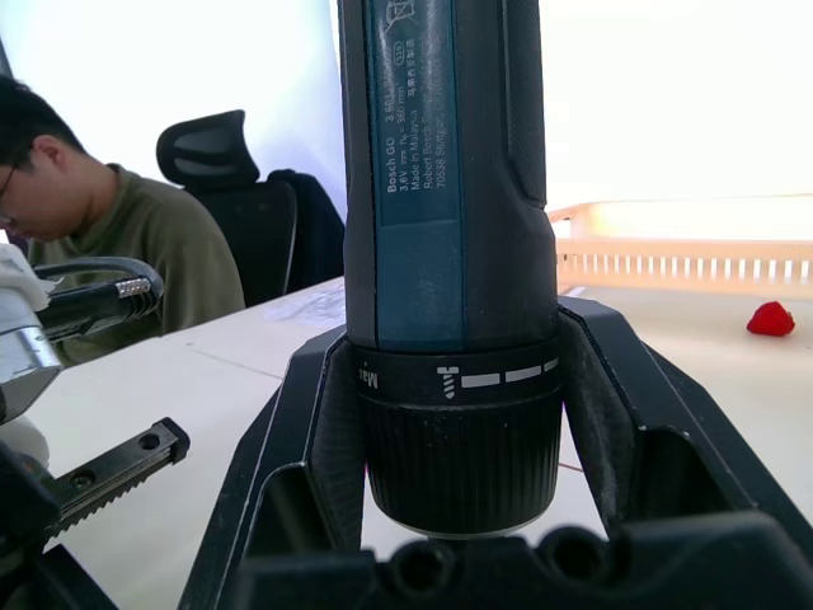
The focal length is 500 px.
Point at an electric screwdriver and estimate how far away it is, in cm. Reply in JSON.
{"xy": [450, 247], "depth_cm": 7.5}
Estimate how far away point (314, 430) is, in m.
0.065
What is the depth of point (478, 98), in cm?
7.4
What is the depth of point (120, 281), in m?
0.108
